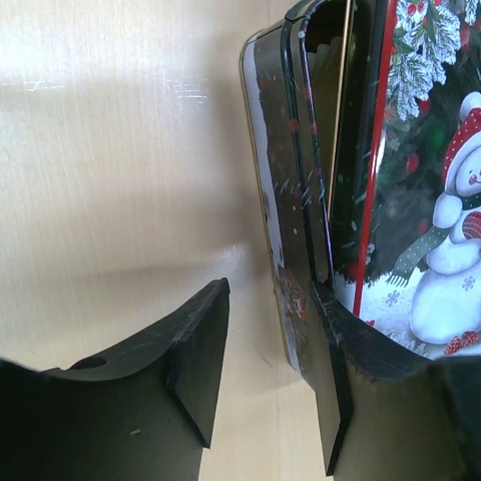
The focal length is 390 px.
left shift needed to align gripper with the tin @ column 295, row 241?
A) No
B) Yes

A) No

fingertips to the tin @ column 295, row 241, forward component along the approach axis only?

0.016 meters

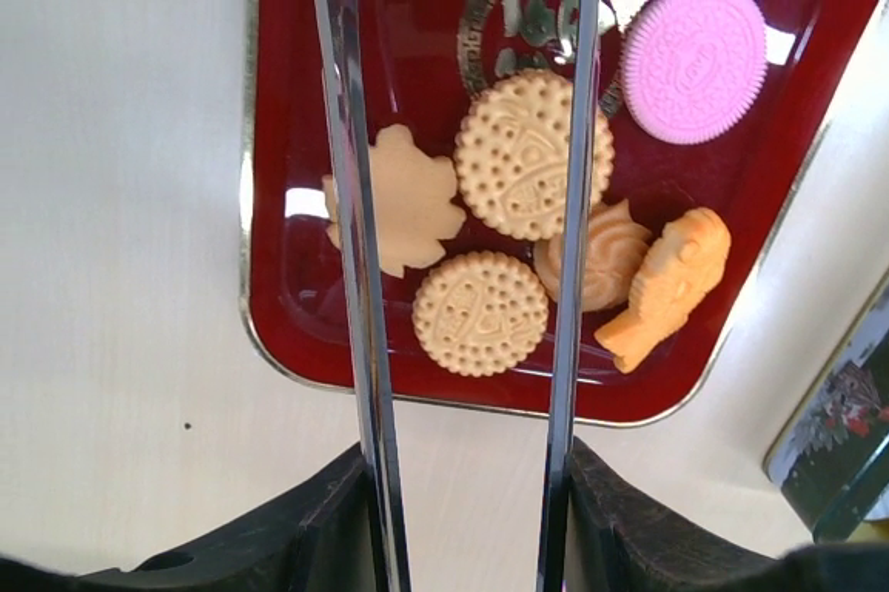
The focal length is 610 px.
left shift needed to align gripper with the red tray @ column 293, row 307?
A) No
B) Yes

B) Yes

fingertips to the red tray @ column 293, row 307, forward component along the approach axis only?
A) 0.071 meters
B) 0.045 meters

A) 0.071 meters

